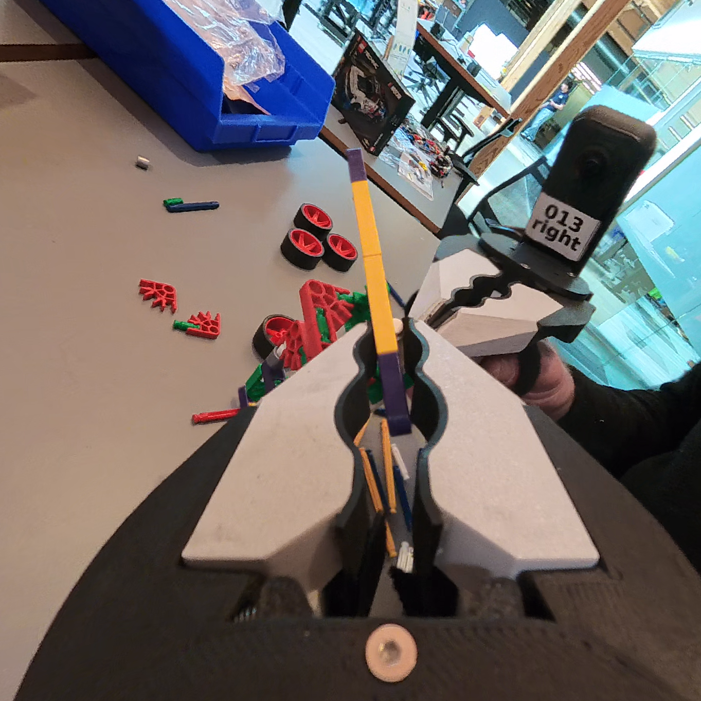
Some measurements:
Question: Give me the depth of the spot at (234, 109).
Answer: 47.5 centimetres

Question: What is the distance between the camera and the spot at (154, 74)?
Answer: 45.7 centimetres

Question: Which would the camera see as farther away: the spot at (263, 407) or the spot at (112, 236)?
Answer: the spot at (112, 236)

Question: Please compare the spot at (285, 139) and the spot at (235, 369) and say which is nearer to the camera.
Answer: the spot at (235, 369)

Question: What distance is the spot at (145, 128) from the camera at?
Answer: 45.6 centimetres

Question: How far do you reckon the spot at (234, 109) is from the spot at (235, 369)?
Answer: 31.1 centimetres

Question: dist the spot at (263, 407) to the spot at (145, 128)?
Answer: 46.8 centimetres

